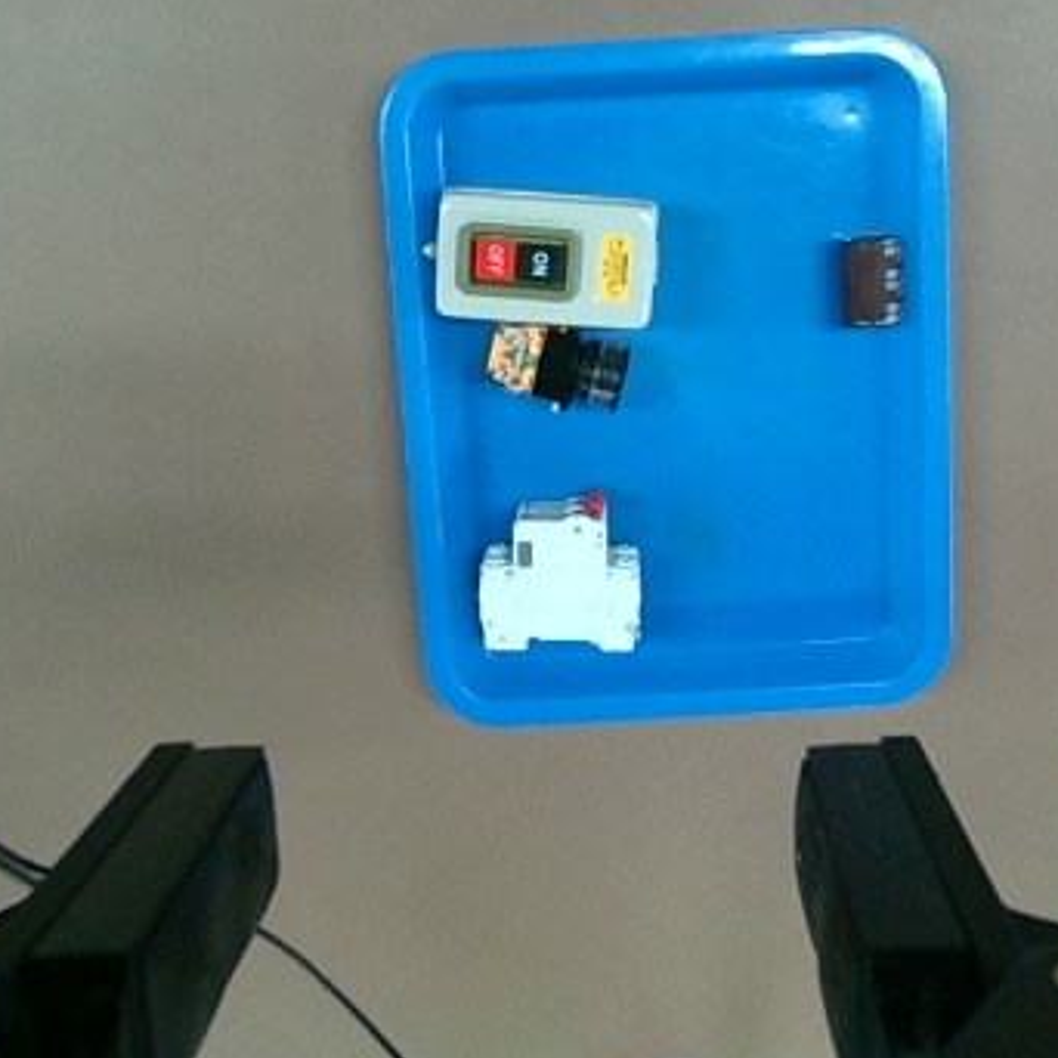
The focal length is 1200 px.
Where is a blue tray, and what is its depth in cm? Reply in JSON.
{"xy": [771, 462], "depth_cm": 61.2}
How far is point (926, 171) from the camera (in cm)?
56.3
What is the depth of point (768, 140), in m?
0.584
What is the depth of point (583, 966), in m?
0.662
